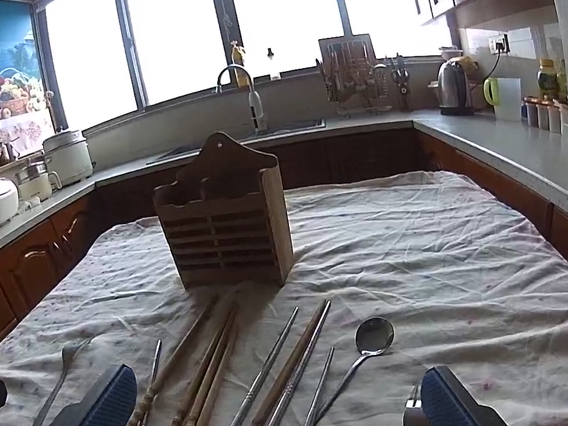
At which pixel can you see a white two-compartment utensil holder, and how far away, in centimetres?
not in view
Where in the image can you see a spoon?
column 327, row 401
Where in the image can you see the kettle?
column 452, row 87
